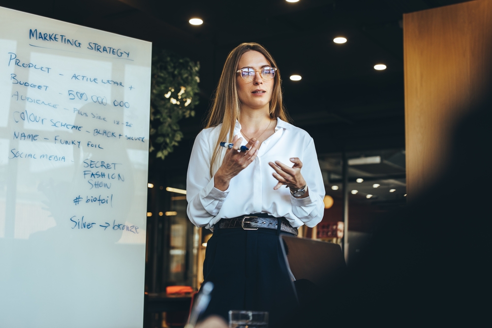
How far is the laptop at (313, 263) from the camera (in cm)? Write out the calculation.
Edges: (286, 255), (345, 266)
Actual size: about 11.5 cm
Apparent size = sqrt((345 - 286)^2 + (266 - 255)^2) = 60 px
Focal length: about 490 px
Depth = focal length * actual size / apparent size = 490 * 11.5 / 60 = 93.9 cm
